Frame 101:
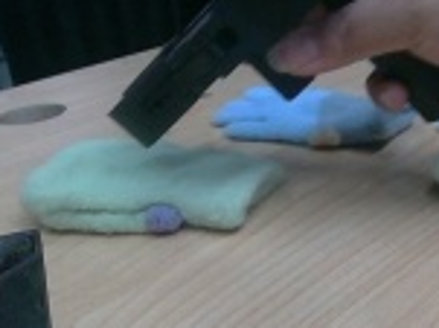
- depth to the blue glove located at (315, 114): 39.2cm
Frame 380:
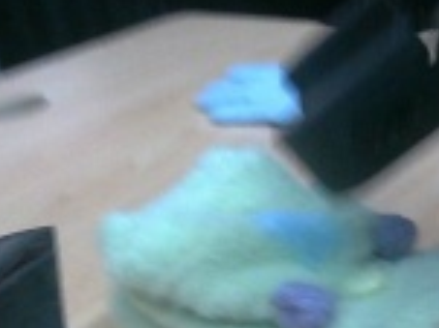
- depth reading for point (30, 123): 44.6cm
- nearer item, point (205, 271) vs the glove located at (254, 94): Point (205, 271)
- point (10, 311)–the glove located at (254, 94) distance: 32.9cm
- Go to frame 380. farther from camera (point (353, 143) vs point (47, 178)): Point (47, 178)
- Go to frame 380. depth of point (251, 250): 17.5cm
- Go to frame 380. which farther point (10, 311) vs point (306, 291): Point (306, 291)
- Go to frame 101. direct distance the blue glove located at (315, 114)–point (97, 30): 197.6cm
